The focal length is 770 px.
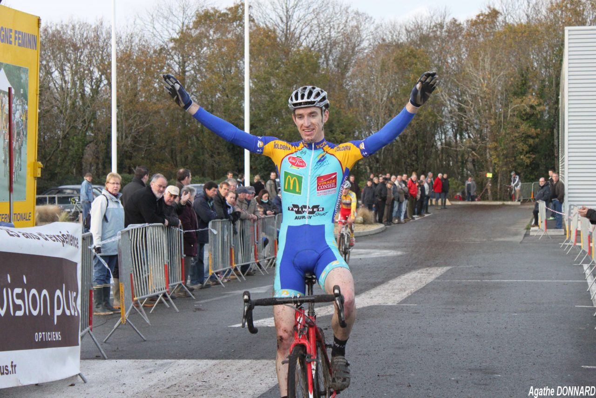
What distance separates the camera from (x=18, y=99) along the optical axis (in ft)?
29.1

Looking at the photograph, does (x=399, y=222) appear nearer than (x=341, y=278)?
No

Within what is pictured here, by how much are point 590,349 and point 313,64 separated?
43293 millimetres

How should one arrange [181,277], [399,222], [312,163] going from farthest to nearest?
[399,222] → [181,277] → [312,163]

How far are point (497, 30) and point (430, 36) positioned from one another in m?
7.26

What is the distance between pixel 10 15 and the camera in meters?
8.76

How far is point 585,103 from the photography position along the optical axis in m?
27.4

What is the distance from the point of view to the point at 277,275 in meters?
5.06

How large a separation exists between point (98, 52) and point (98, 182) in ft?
24.9

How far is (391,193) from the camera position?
31547 mm

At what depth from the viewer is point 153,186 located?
11.7 meters

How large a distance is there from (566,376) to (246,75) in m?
20.7

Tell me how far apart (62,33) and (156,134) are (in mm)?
12189

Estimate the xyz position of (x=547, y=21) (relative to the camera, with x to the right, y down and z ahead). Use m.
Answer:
(18.49, -13.14, 57.44)

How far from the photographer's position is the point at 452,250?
846 inches

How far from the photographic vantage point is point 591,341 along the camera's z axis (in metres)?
8.23

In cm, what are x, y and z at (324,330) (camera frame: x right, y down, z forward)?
(31, 151, 890)

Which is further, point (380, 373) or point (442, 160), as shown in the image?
point (442, 160)

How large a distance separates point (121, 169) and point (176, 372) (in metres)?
45.6

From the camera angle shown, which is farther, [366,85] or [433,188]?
[366,85]

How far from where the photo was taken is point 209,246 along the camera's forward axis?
14242mm

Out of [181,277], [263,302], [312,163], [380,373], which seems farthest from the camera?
[181,277]

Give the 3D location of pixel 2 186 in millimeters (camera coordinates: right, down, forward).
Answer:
(-3232, -135, 8461)
